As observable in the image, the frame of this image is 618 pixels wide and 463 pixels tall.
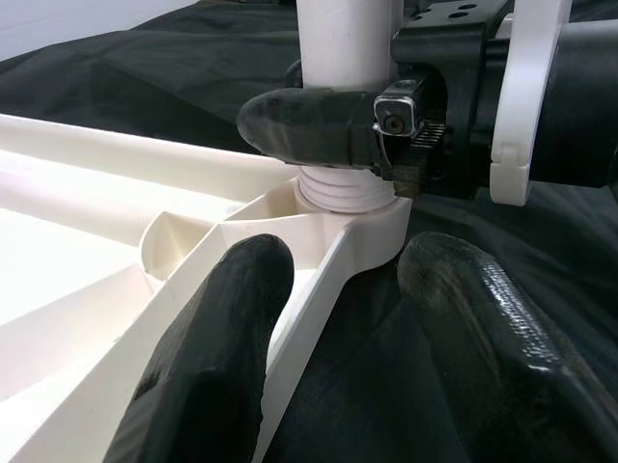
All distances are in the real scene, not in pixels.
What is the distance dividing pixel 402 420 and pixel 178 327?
0.252ft

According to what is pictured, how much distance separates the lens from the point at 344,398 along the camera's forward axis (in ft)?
0.391

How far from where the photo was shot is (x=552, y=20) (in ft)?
0.265

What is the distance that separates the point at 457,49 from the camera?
91 millimetres

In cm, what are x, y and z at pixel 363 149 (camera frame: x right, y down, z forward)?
(1.3, -2.2, 10.6)

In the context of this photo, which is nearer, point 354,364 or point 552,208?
point 354,364

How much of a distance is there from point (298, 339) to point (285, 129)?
0.060 metres

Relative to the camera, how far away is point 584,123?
86mm

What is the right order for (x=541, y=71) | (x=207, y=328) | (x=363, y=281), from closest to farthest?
(x=207, y=328), (x=541, y=71), (x=363, y=281)

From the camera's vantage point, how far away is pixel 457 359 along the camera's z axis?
0.068 meters

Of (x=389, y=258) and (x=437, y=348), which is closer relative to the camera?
(x=437, y=348)

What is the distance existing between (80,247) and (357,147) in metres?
0.136

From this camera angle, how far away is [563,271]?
15.4 cm

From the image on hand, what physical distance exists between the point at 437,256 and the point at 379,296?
7.3 centimetres

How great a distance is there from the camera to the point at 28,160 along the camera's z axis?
0.687 feet

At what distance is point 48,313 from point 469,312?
0.400 feet

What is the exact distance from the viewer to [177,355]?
0.058 metres

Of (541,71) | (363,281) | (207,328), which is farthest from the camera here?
(363,281)

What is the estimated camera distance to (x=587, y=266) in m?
0.153

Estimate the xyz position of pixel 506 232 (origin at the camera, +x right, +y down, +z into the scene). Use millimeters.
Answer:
(83, 1, 168)

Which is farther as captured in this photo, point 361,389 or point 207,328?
point 361,389

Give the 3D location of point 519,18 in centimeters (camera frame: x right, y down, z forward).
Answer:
(4.4, -4.5, 8.4)

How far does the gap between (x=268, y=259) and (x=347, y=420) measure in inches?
2.41
